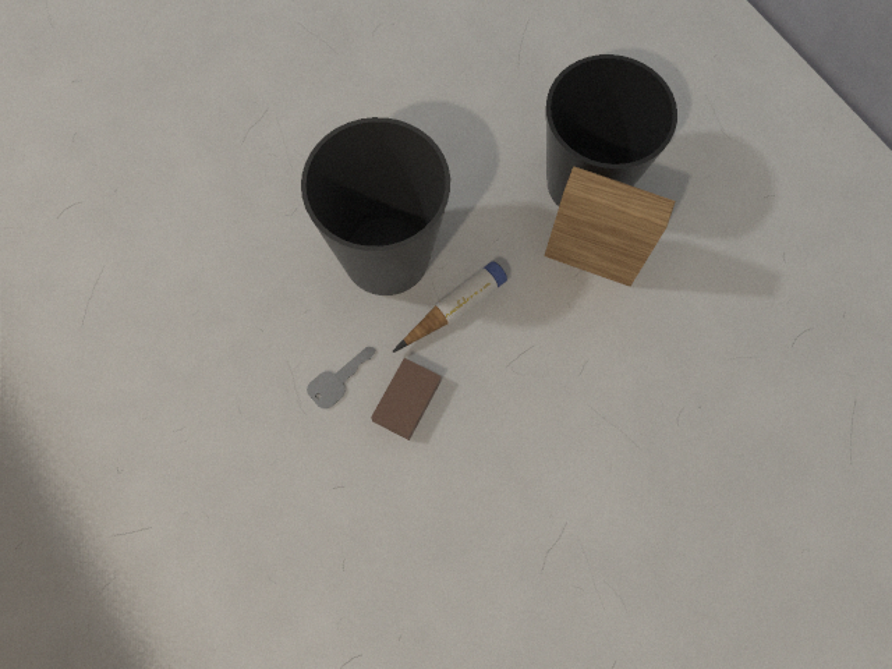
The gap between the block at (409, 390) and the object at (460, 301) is 0.8 cm.
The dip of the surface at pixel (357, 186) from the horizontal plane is 83°.
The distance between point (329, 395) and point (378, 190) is 14.2 cm.
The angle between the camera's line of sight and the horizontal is 72°.
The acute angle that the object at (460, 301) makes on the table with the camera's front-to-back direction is 49°.
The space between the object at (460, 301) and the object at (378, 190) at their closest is 2.1 cm.
